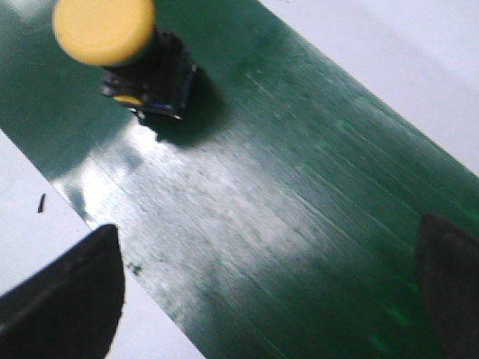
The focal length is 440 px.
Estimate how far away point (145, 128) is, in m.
0.229
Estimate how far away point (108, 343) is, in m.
0.104
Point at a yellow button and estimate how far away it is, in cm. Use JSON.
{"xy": [104, 13], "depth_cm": 15.7}
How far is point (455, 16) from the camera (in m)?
0.315
